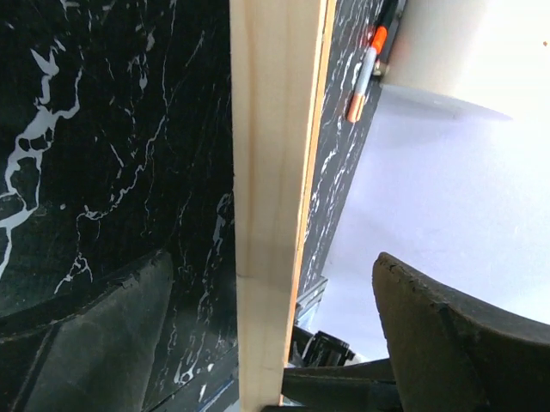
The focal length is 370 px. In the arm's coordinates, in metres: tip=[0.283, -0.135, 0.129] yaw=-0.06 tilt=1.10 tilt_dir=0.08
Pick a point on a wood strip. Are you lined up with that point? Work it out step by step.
Wood strip: at (279, 27)
Where the gripper would land, going straight down: (70, 172)
Gap right in the picture ≈ -0.003 m
Gap up in the picture ≈ 0.087 m
Picture right, in the arm's axes = (cos(yaw), sin(yaw)) = (cos(-0.06), sin(-0.06)) = (0.998, -0.060)
Picture up, in the arm's axes = (-sin(yaw), cos(yaw)) = (0.060, 0.998)
Move = gap right × picture right + gap up × picture up = -0.003 × (0.998, -0.060) + 0.087 × (0.060, 0.998) = (0.002, 0.087) m
Target = tip + move = (0.283, -0.135) + (0.002, 0.087) = (0.285, -0.048) m
Distance to move = √(0.002² + 0.087²) = 0.087 m
Lined up (within 0.02 m)? 0.087 ≥ 0.02, so no
